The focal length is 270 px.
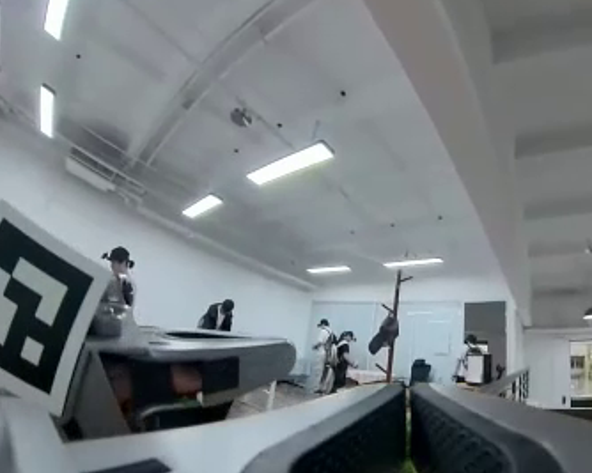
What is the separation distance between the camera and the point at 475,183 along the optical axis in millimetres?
1342

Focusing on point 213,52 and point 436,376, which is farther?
point 436,376

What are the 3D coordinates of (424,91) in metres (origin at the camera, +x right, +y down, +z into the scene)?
(0.475, -0.612, 0.945)

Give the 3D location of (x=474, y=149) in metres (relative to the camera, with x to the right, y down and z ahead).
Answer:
(0.882, -0.482, 1.154)

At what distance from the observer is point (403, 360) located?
518.3cm

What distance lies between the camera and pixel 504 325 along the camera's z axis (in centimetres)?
407.8

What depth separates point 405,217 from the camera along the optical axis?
4829 millimetres

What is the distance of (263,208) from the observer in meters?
6.088

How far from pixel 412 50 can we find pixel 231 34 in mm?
2185

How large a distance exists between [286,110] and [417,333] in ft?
16.341

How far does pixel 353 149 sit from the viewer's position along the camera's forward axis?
3.668m

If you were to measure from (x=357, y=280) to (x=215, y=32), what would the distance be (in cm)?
581.4

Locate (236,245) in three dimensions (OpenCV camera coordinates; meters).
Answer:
(-1.419, 0.203, 6.799)

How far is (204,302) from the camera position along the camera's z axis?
6.501 metres

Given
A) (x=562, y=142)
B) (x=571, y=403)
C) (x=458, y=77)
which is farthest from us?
(x=571, y=403)

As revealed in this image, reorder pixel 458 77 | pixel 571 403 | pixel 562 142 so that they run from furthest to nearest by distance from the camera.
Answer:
pixel 571 403
pixel 562 142
pixel 458 77

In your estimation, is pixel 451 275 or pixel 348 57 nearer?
pixel 348 57

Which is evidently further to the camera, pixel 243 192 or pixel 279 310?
pixel 279 310

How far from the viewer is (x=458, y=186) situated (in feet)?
11.698

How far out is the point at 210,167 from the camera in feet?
16.796

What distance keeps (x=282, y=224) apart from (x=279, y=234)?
702 millimetres

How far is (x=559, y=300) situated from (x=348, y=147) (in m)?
6.689

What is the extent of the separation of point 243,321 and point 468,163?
6.570m
